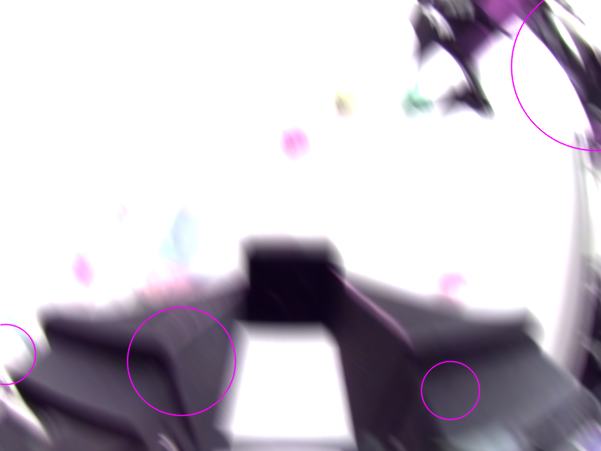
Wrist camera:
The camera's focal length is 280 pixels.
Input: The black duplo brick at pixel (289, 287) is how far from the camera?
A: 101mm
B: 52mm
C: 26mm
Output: A
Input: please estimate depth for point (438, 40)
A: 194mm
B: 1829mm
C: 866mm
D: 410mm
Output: A
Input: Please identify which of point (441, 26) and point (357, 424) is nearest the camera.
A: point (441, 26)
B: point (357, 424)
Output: B
